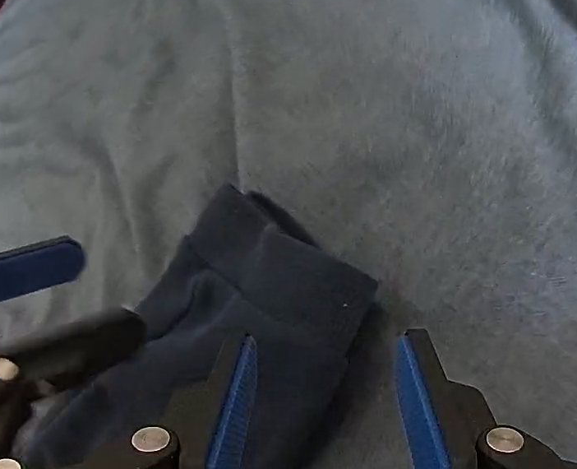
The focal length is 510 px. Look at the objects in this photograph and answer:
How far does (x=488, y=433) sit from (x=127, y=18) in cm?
47.4

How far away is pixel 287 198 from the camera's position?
0.209 meters

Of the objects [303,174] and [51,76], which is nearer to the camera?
[303,174]

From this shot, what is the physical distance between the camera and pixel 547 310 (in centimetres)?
13.6

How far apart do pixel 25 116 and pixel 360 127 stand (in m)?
0.436

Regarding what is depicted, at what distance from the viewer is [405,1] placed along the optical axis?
227mm

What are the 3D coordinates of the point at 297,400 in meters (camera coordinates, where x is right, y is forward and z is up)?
(0.003, 0.158, -0.053)

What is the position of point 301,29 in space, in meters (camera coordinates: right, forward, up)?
(0.006, 0.260, 0.110)

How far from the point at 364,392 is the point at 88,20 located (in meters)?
0.543

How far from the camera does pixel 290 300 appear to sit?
17.1 cm

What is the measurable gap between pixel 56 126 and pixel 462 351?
402 mm

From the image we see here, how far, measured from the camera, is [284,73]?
24.8cm

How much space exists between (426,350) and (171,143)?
0.216m

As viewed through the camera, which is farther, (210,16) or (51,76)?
(51,76)

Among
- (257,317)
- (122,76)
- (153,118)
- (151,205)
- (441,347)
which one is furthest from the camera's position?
(122,76)

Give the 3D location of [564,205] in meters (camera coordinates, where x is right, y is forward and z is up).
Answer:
(0.088, 0.146, 0.009)

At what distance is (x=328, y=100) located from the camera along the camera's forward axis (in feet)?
0.734

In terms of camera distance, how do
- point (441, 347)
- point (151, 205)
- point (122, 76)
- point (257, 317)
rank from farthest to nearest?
point (122, 76) → point (151, 205) → point (257, 317) → point (441, 347)

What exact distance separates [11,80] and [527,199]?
68.2cm

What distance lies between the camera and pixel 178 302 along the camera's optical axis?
0.646ft

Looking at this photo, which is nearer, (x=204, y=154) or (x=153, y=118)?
(x=204, y=154)

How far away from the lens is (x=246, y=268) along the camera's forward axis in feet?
0.601

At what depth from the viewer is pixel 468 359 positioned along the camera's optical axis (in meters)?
0.144
